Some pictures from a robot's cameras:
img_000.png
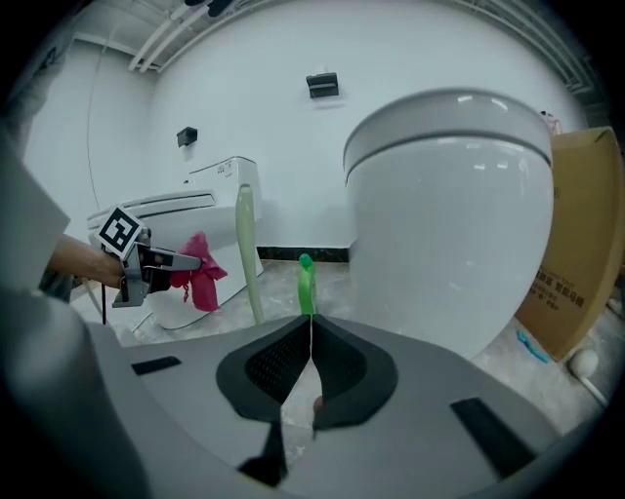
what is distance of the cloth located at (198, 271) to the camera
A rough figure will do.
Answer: 248 mm
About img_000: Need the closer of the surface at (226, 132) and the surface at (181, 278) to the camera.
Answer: The surface at (181, 278)
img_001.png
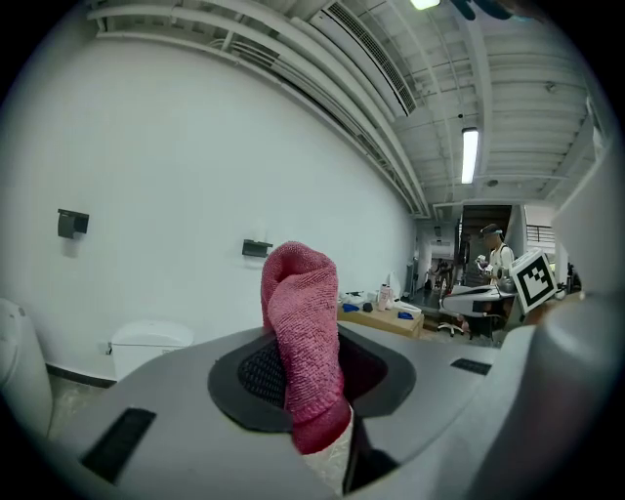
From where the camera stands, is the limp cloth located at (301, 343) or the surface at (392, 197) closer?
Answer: The limp cloth located at (301, 343)
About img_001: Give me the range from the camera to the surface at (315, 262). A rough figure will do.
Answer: 101 mm
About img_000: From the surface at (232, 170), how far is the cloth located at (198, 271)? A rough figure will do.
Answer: 486 mm
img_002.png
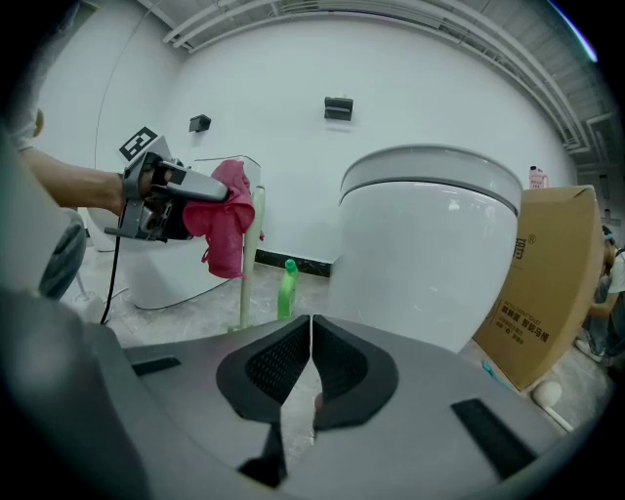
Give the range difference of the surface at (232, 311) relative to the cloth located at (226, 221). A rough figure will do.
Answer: 294 mm
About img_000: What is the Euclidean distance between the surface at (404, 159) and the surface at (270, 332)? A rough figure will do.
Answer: 174 mm
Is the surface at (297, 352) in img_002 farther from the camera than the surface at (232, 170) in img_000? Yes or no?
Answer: No
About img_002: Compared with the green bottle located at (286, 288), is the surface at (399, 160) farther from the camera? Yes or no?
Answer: No
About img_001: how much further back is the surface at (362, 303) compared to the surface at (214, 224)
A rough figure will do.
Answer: 546 mm
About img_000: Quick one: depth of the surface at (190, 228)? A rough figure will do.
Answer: 373 mm
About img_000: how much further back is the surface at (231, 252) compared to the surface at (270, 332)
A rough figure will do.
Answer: 507 mm
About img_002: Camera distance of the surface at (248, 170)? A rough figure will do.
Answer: 590 mm
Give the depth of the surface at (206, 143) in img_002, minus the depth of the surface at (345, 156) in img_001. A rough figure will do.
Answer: -606 mm
